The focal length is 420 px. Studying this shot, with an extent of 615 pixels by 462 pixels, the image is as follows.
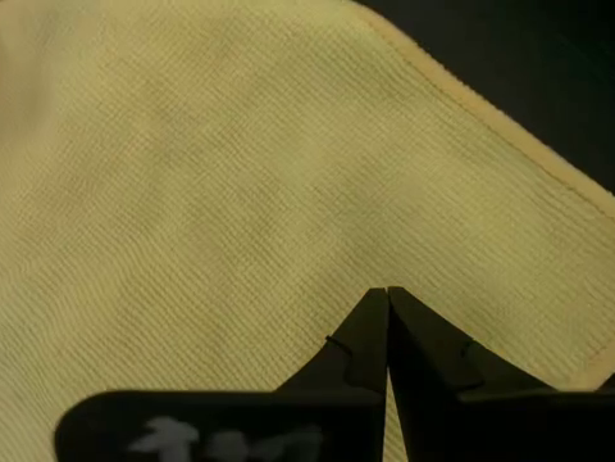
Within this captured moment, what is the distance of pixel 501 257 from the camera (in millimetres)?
112

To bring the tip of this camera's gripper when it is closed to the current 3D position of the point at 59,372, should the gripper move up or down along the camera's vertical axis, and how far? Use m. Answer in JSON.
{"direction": "down", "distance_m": 0.025}

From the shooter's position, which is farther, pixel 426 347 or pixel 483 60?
pixel 483 60

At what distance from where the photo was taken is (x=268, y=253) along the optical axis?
128 mm

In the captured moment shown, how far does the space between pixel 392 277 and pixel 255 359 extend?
4.7cm

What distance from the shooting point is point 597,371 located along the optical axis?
0.334ft

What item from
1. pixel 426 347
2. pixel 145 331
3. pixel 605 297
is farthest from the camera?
pixel 145 331

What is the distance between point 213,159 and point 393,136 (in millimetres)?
57

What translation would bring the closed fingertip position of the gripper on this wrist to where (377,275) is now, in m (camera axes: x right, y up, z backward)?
(0.000, 0.006, -0.011)

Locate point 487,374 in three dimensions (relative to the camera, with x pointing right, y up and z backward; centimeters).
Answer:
(2.7, -2.1, -5.9)

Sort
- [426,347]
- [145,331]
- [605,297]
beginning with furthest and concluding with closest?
[145,331]
[605,297]
[426,347]

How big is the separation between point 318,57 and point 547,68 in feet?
0.232

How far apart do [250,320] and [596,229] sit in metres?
0.102

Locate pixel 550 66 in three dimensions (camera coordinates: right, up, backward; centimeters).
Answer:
(7.5, 5.1, -12.1)

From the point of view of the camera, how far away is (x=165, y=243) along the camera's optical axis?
0.135 metres

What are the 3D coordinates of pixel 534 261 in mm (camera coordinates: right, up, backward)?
(63, -8, -110)

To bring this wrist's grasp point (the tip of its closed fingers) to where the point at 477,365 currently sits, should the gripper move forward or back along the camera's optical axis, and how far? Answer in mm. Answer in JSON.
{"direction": "back", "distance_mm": 46}

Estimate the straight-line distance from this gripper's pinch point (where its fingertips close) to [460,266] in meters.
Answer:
0.025

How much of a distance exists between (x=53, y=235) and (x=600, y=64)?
0.593 feet

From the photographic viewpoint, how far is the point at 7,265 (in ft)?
0.475

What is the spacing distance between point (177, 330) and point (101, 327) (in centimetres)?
2.5

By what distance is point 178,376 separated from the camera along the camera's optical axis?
5.03 inches

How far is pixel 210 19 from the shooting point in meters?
0.136

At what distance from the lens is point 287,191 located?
129 millimetres

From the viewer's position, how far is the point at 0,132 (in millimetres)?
152

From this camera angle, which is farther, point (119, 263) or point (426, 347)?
point (119, 263)
